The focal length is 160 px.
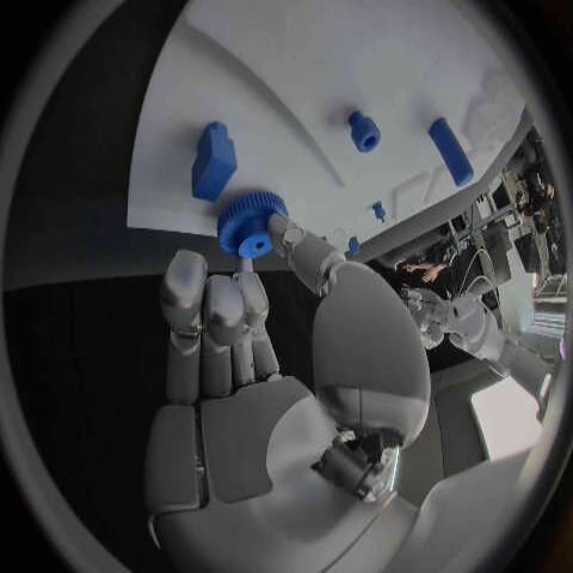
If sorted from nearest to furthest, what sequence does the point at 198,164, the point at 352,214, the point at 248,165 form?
the point at 198,164 < the point at 248,165 < the point at 352,214

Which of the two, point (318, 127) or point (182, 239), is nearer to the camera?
point (318, 127)

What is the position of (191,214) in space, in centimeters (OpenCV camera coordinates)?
(-7.0, -4.4, 10.9)

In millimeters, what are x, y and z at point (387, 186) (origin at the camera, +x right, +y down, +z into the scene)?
(122, -92, 149)

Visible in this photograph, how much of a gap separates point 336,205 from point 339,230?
0.08m

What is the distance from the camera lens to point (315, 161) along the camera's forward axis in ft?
0.33

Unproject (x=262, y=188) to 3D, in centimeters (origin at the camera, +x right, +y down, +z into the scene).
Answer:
(-1.5, -5.9, 11.3)

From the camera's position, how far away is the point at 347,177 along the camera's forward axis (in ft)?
0.40

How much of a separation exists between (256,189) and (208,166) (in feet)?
0.21

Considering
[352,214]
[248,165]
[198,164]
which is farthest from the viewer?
[352,214]

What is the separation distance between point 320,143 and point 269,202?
5.0 centimetres

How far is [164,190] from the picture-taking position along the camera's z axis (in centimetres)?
7.9

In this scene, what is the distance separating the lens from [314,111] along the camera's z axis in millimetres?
64

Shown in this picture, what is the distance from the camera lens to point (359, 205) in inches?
7.04

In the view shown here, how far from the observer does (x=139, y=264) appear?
14.2 cm

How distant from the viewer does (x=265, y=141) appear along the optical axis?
78mm

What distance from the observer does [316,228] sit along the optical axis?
0.21 m

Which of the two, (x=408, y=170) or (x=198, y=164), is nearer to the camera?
(x=198, y=164)

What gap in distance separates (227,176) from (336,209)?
146 mm

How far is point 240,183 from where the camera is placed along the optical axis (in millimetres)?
101

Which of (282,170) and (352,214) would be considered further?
(352,214)

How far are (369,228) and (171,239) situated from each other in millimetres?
309

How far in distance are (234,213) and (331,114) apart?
3.25 inches
